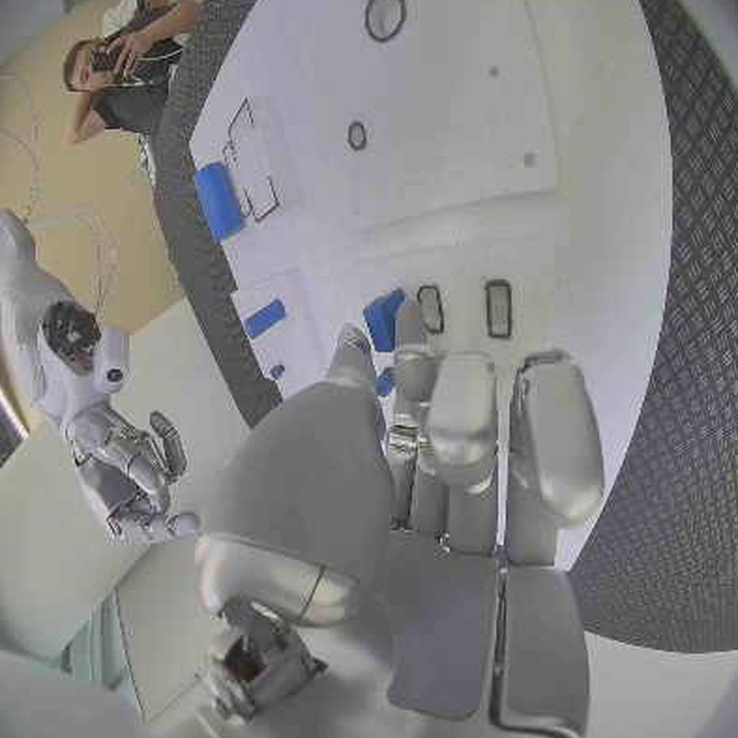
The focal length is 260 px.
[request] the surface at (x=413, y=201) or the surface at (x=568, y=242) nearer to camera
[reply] I'd say the surface at (x=568, y=242).
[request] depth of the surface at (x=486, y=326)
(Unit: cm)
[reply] It's roughly 11.8 cm from the lens.
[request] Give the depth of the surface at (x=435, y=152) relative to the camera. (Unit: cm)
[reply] That's 9.5 cm.
